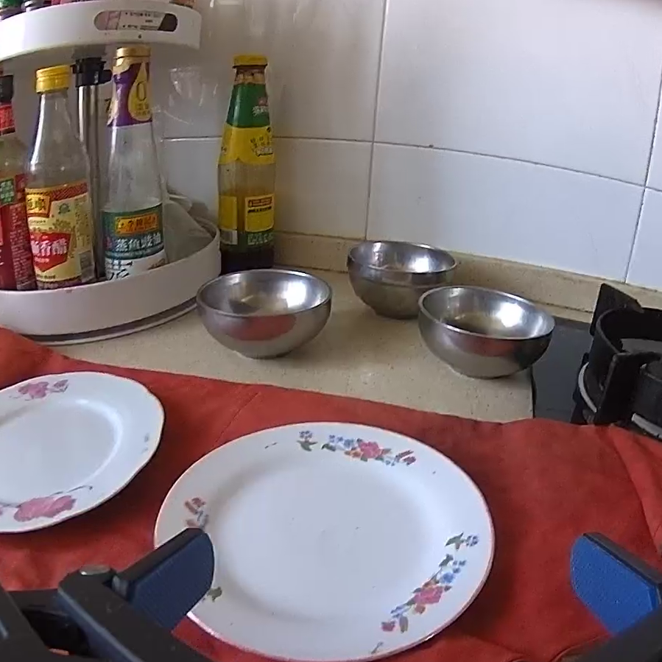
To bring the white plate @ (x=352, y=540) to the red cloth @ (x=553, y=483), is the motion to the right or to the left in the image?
right
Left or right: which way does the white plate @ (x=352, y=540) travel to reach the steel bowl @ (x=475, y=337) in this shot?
right
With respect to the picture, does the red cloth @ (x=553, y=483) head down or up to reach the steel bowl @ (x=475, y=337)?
up
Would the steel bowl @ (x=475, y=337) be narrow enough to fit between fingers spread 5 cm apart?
no
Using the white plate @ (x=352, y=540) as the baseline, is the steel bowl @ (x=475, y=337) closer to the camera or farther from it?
farther
